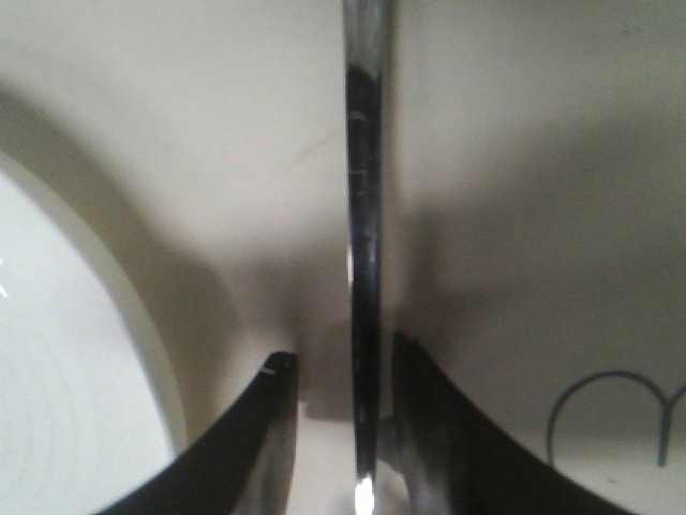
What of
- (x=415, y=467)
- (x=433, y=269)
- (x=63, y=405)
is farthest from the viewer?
(x=63, y=405)

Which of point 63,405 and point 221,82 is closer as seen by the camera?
point 221,82

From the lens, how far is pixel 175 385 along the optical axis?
0.125m

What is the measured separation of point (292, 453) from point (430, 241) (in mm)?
52

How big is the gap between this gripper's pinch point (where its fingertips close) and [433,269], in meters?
0.032

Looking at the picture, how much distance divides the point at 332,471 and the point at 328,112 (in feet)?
0.292

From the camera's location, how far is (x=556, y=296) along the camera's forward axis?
114 mm

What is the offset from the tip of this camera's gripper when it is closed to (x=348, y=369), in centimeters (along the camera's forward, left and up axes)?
(1.0, 0.1, 0.2)

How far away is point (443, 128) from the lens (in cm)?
11.1

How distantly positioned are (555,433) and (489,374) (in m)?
0.020

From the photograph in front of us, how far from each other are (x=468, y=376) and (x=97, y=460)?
0.100m

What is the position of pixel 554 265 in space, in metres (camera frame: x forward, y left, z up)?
(0.113, -0.046, -0.004)

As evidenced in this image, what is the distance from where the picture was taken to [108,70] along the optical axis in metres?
0.118

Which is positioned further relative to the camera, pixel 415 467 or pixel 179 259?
pixel 179 259

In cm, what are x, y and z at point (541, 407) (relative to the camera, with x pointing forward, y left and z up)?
(12.1, -4.6, -3.7)

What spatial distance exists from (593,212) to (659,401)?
0.149 feet

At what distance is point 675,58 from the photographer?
3.93 inches

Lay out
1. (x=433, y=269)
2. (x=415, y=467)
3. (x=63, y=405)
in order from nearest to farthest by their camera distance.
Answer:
(x=415, y=467), (x=433, y=269), (x=63, y=405)

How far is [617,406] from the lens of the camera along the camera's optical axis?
0.119 meters

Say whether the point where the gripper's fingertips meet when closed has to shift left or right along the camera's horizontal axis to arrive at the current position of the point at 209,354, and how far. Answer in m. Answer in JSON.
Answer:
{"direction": "left", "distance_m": 0.035}

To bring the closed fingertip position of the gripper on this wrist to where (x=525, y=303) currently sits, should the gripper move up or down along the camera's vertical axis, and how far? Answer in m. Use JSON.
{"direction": "up", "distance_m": 0.019}

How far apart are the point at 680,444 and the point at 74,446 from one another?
0.149 m

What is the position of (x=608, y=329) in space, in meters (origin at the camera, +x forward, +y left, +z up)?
(0.115, -0.058, -0.018)

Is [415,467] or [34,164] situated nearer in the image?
[415,467]

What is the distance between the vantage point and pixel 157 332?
5.05 inches

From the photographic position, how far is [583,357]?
4.60 inches

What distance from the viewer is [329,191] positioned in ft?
0.387
